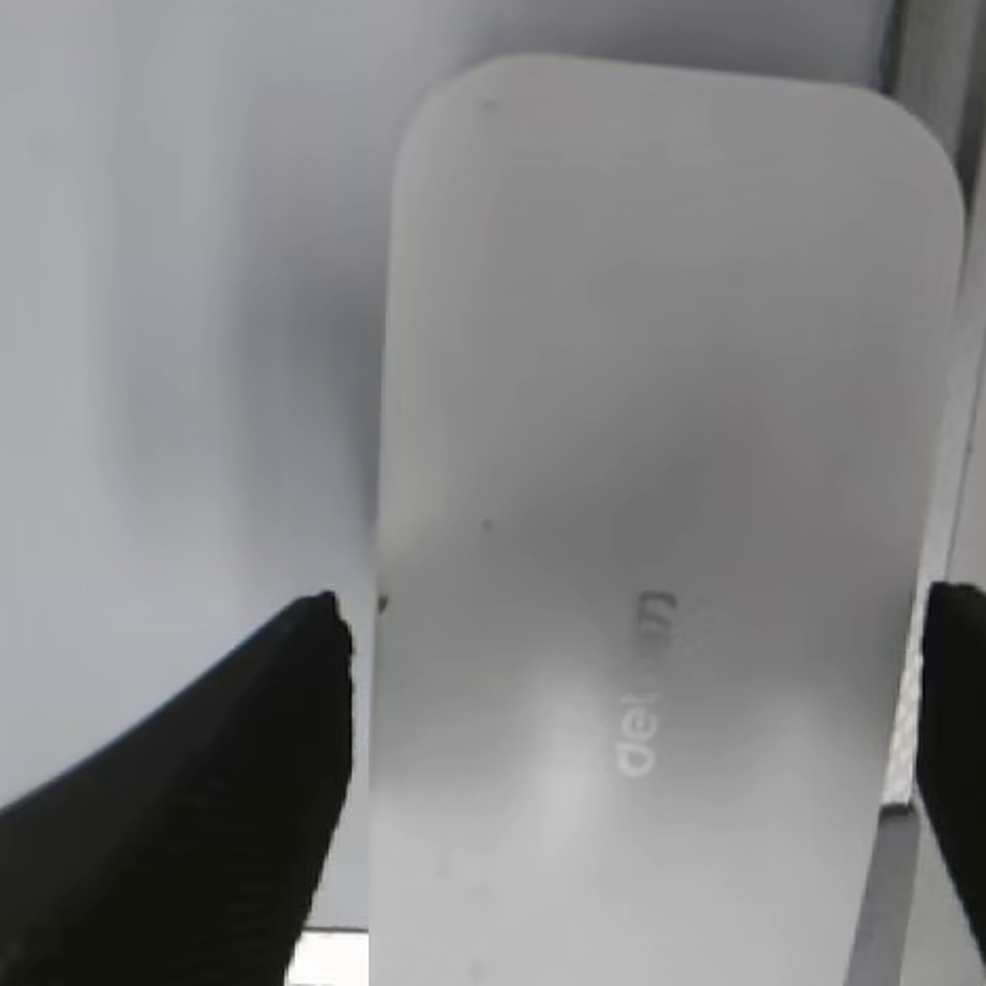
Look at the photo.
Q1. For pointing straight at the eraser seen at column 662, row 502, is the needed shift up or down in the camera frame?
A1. up

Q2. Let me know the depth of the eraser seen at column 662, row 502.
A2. 12cm

